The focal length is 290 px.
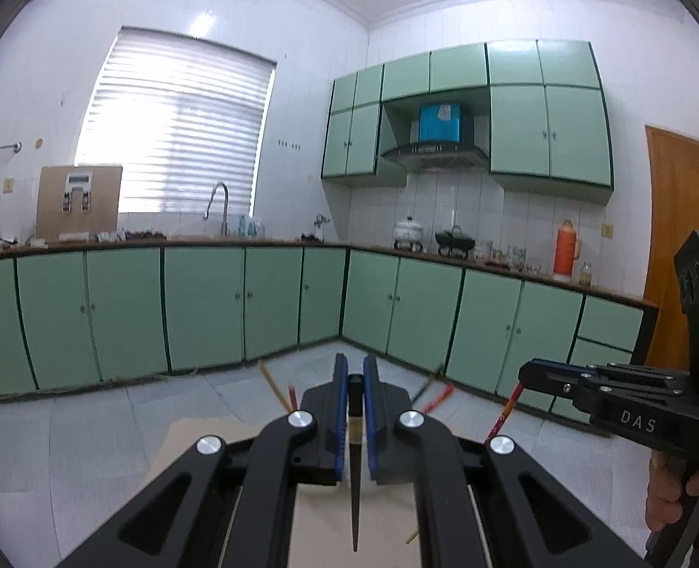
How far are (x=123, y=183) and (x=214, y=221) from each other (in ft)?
2.534

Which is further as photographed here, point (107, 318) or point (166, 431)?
point (107, 318)

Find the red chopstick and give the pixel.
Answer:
(503,415)

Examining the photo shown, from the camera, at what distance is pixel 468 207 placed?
2121 millimetres

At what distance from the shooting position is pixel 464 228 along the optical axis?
2156 millimetres

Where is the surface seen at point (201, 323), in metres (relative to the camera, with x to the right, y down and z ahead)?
(-0.828, 0.215, 1.487)

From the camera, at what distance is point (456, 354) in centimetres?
169.4

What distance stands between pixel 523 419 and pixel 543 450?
29.4 centimetres

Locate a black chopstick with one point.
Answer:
[355,480]

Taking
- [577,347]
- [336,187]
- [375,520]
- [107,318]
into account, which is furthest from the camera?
[336,187]

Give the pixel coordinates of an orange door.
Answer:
[674,189]

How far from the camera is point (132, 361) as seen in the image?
1.210 meters

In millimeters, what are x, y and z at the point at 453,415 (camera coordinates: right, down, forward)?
(555, 703, 1389)

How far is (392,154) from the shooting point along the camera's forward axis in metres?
2.043

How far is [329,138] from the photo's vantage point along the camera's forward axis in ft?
8.227

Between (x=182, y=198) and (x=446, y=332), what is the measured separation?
198.8 cm

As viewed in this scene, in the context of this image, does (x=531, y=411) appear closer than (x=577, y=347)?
No

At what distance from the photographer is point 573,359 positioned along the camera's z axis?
3.895 ft

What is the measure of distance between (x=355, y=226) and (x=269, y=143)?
1.214m

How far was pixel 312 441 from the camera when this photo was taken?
0.077m
